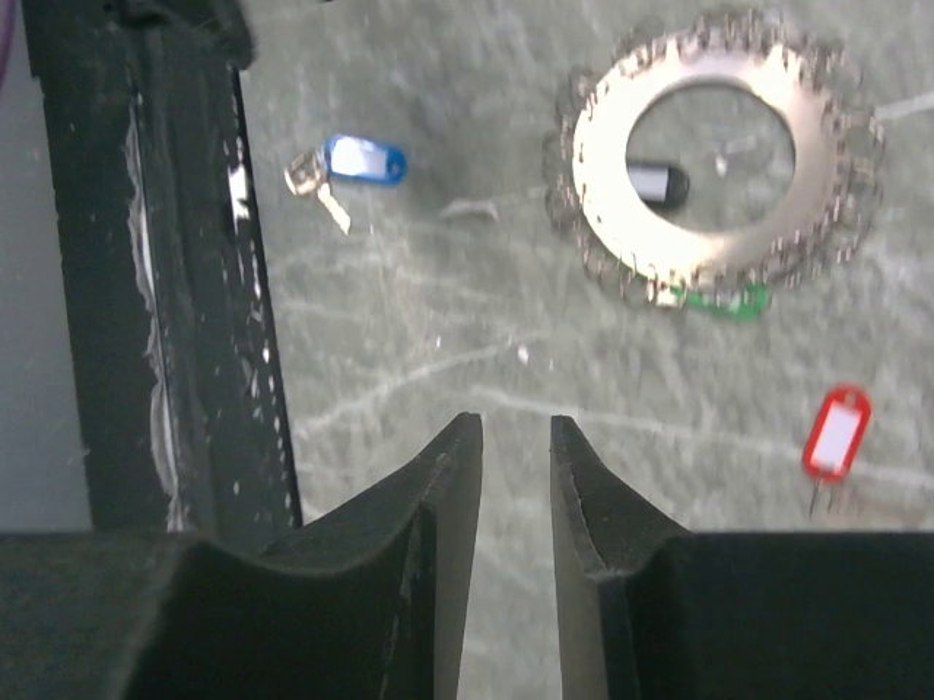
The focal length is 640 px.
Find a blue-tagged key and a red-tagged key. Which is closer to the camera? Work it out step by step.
Blue-tagged key: at (368, 161), depth ≈ 35.0 cm
Red-tagged key: at (841, 423), depth ≈ 30.8 cm
Compare the depths: 30.8 < 35.0
Closer: red-tagged key
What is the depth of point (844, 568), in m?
0.032
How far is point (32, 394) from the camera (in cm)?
35.9
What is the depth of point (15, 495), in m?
0.355
